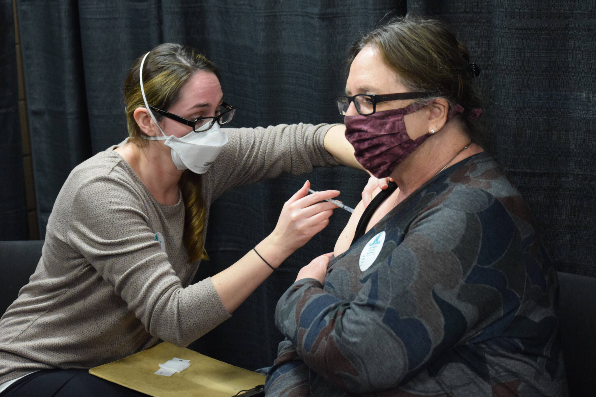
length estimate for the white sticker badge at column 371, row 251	0.06 metres.
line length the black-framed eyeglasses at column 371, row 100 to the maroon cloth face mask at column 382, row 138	0.05 metres.
